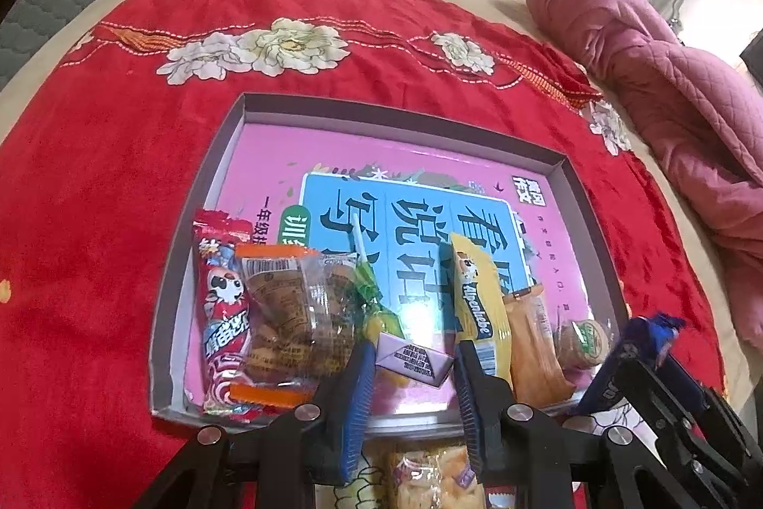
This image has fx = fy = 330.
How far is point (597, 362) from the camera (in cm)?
19.7
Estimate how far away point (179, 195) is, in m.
0.177
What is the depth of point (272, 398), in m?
0.133
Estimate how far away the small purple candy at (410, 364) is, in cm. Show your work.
Physical size ≈ 1.3 cm
Edge pixels: (406, 377), (417, 345)
Size in pixels = sqrt((417 - 406)^2 + (377 - 345)^2) = 34 px
Distance = focal length * physical size / size in pixels = 330 * 1.3 / 34 = 12.6 cm
